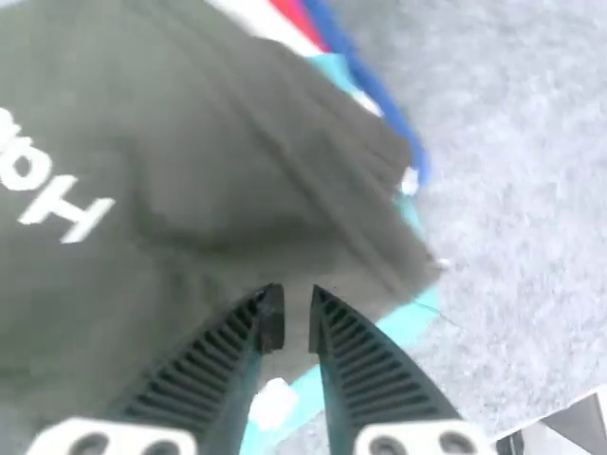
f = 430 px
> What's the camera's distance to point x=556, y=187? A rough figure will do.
Point x=556, y=187 sits about 27cm away.
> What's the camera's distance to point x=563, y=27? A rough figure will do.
Point x=563, y=27 sits about 26cm away.
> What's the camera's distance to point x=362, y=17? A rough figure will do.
Point x=362, y=17 sits about 22cm away.
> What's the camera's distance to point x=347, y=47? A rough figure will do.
Point x=347, y=47 sits about 22cm away.
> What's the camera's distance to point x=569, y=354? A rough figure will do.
Point x=569, y=354 sits about 29cm away.
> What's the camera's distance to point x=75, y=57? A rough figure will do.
Point x=75, y=57 sits about 17cm away.
